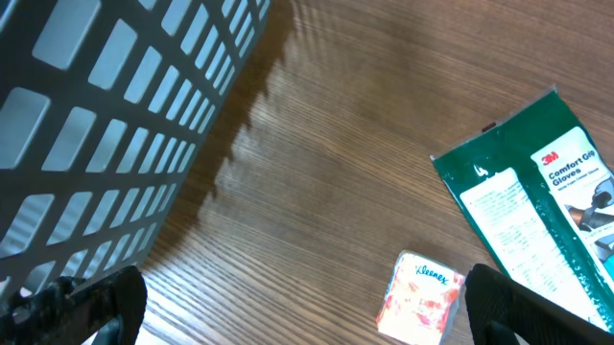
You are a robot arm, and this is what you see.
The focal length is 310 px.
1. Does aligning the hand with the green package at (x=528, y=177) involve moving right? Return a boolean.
true
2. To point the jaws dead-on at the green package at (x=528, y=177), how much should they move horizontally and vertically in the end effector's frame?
Right: 0.203 m, then down: 0.056 m.
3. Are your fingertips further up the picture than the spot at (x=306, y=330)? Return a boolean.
True.
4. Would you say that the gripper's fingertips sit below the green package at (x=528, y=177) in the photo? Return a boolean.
True.
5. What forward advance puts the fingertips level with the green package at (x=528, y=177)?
Approximately 0.183 m.
